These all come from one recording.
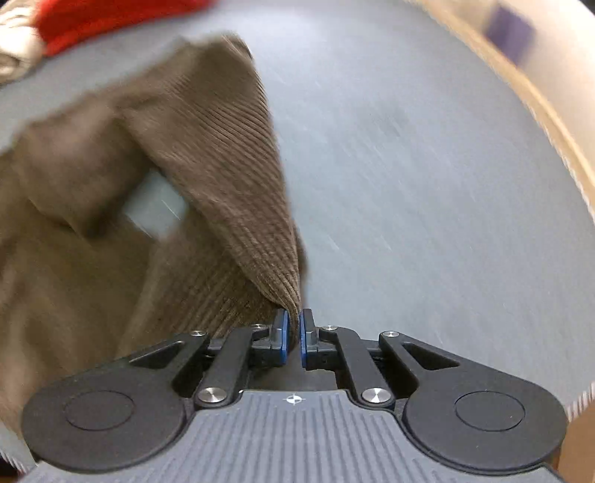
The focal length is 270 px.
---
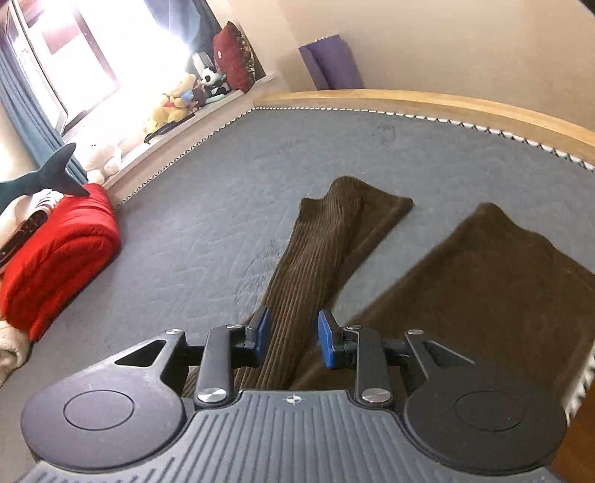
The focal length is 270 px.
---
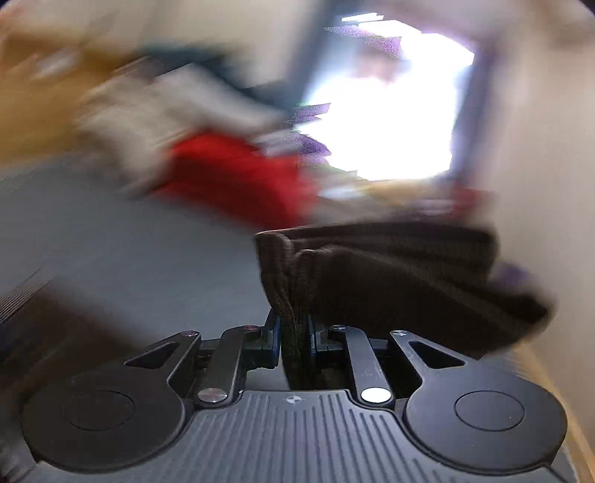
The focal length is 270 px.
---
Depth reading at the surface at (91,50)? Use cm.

about 86.3 cm

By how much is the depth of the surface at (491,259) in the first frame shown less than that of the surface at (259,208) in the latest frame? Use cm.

79.4 cm

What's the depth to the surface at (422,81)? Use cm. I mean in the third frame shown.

about 179.5 cm

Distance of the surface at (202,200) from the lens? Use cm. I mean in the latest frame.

about 105.4 cm

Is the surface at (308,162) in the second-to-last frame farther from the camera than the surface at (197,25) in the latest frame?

no

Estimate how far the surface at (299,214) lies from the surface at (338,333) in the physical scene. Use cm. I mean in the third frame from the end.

about 15.5 cm

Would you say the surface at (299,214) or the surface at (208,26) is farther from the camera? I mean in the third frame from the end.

the surface at (208,26)

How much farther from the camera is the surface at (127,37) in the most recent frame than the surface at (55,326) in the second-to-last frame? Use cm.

33.6 cm

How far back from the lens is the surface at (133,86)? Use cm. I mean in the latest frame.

about 102.6 cm

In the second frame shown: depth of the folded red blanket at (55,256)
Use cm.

about 66.1 cm

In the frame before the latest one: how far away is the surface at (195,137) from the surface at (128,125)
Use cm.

about 67.7 cm

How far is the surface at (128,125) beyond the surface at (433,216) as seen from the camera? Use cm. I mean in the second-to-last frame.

about 123.1 cm

